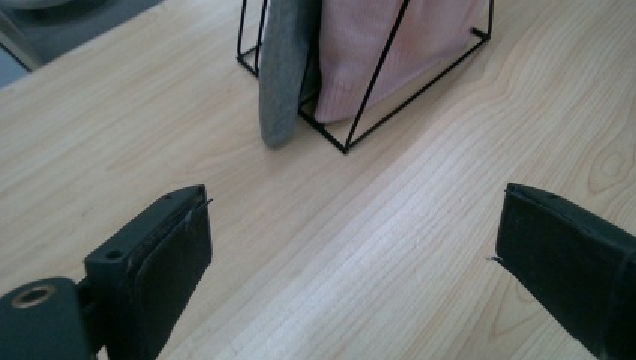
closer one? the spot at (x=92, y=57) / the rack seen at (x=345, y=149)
the rack seen at (x=345, y=149)
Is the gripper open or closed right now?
Open
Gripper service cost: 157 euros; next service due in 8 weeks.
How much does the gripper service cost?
The gripper service costs 157 euros.
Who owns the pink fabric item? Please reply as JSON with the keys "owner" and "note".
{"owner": null, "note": "The photo can't show who owns it."}
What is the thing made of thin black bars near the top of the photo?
A wire rack
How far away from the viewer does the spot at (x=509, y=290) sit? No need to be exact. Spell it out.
twenty centimetres
